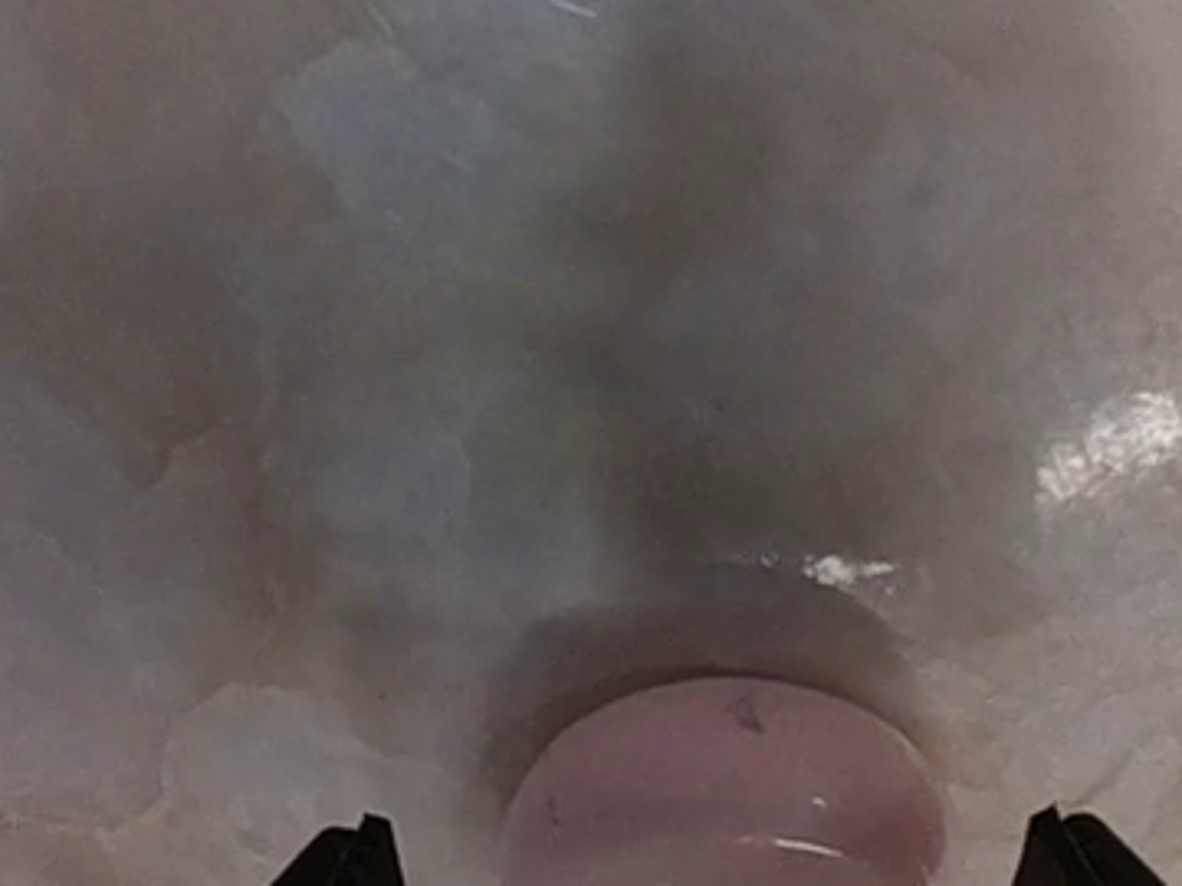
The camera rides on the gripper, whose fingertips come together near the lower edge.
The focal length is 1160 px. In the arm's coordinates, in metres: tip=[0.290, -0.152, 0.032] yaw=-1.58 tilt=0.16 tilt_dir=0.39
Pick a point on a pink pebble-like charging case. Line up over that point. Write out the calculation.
Pink pebble-like charging case: pixel (730, 877)
Going straight down, the gripper lands at: (711, 830)
Offset right in the picture ≈ 0.002 m
Offset up in the picture ≈ -0.006 m
Picture right, in the arm's axes = (cos(yaw), sin(yaw)) = (cos(-1.58), sin(-1.58)) = (-0.009, -1.000)
Picture up, in the arm's axes = (-sin(yaw), cos(yaw)) = (1.000, -0.009)
Move = offset right · picture right + offset up · picture up = 0.002 · (-0.009, -1.000) + (-0.006) · (1.000, -0.009) = (-0.006, -0.002) m
Goal = tip + move = (0.290, -0.152) + (-0.006, -0.002) = (0.284, -0.154) m
Distance to move = √((-0.006)² + (-0.002)²) = 0.006 m
Lined up to begin with (within 0.02 m)? 0.006 < 0.02, so yes
